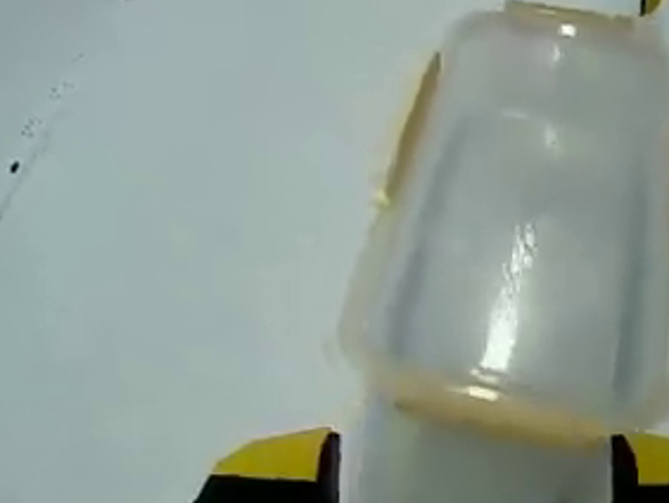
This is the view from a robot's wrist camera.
Q1. Estimate how far from the lens the container at (534, 224) is.
A1. About 225 mm from the camera.

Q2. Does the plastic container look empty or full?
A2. The container looks empty.

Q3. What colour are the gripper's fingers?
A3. They are yellow and black.

Q4. Say how far the white table at (131, 212) is from the container at (534, 224).
A4. The distance is about 231 mm.

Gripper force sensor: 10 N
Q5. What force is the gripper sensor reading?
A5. 10 N

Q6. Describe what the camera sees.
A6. A see-through plastic container with yellowish clips on its edges sits on a pale surface, towards the right of the view. The tips of the gripper show along the bottom edge. The left side is mostly bare, apart from a small dark spot and some faint marks.

